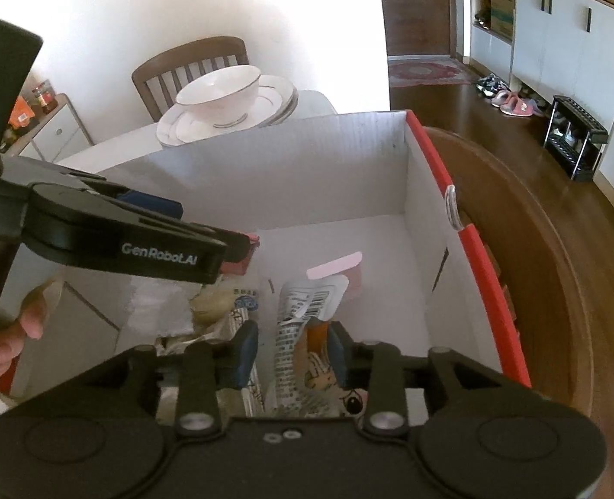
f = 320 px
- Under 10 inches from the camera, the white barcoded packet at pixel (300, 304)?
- yes
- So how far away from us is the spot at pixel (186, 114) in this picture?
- about 431 millimeters
